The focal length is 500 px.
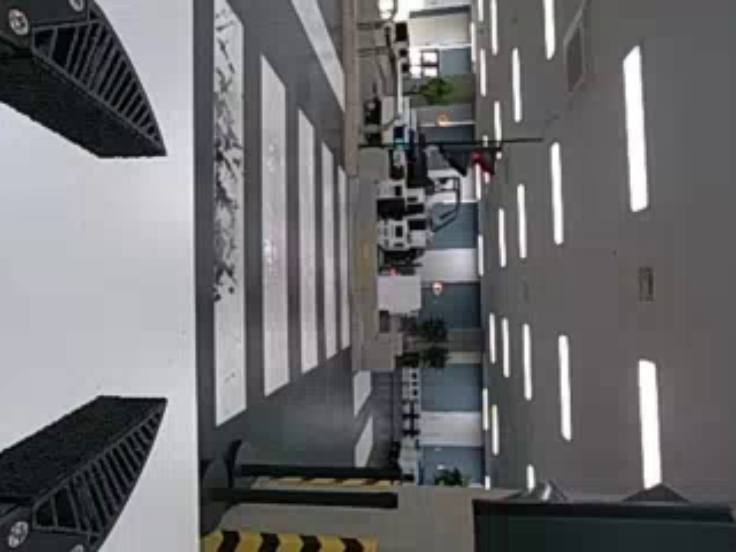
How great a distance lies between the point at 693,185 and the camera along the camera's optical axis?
3214mm

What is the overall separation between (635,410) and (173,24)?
14.698 feet

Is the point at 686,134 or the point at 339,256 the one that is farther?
the point at 339,256

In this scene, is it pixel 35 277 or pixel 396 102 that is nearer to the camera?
pixel 35 277

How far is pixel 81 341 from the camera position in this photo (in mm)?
431

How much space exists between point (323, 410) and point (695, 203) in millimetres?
3435

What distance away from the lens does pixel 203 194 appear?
2352 millimetres

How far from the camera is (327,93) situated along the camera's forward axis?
5.49m

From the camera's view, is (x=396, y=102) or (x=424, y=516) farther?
(x=396, y=102)

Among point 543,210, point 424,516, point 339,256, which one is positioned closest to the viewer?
point 424,516

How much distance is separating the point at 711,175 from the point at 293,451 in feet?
10.81

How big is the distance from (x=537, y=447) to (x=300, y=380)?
17.291 feet

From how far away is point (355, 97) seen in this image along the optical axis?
6.74m

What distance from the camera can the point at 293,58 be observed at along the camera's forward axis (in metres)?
4.04

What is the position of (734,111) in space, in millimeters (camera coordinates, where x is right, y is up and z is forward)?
(1978, 891, 2786)

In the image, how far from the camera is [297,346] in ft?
13.04

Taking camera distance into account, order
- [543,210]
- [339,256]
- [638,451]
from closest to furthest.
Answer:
[638,451], [339,256], [543,210]

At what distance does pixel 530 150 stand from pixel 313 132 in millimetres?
4392

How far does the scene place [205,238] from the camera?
2.36 metres

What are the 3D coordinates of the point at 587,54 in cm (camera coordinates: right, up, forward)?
(218.8, 222.4, 507.9)

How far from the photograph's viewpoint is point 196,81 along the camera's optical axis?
230.7cm

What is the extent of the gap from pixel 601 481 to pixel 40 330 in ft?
18.41

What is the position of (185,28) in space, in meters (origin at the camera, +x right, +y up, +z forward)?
(-0.242, 0.327, 0.643)
